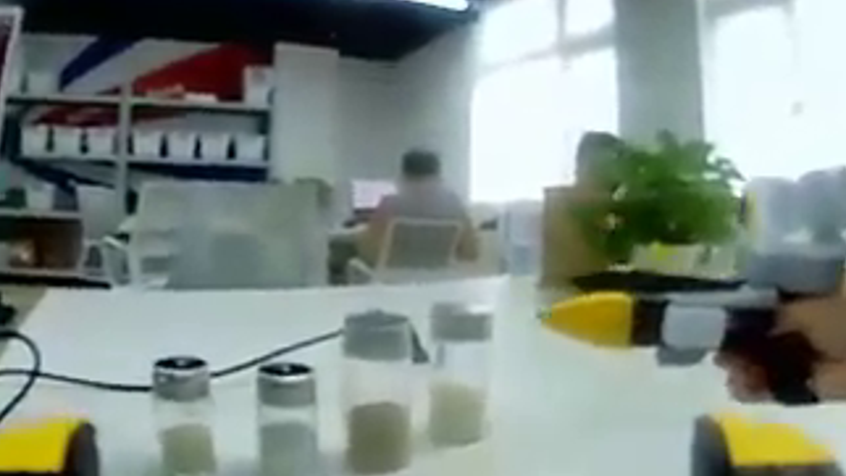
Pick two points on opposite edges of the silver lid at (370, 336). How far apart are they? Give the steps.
Real size ≈ 5.0 cm
Edges: (345, 336), (411, 336)
Size in the image = 411 − 345 = 66 px
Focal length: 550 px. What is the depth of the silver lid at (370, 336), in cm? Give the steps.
Depth = focal length × real size ÷ size in the image = 550 × 5.0 ÷ 66 = 41.7 cm
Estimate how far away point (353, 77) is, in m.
5.796
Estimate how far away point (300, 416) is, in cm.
36.9
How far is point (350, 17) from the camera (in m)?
5.619
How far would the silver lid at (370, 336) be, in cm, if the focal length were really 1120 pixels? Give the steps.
Depth = focal length × real size ÷ size in the image = 1120 × 5.0 ÷ 66 = 84.8 cm
